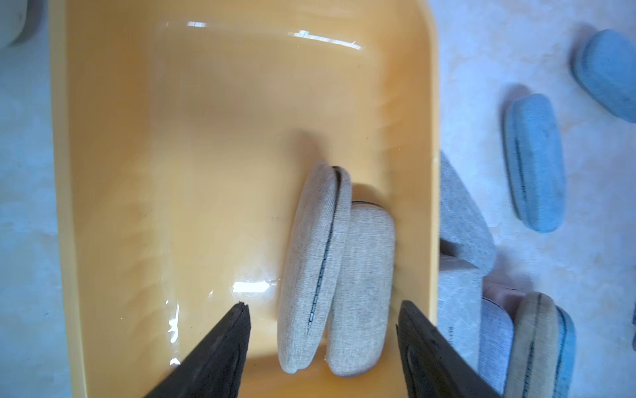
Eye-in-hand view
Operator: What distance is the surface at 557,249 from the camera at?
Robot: Roughly 32.2 centimeters.
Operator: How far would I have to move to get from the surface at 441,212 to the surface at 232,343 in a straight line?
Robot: Roughly 21.3 centimeters.
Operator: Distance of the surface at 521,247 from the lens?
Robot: Roughly 30.3 centimeters.
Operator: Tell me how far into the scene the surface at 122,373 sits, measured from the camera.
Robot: Roughly 15.1 centimeters.
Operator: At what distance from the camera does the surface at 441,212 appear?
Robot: Roughly 22.4 centimeters.
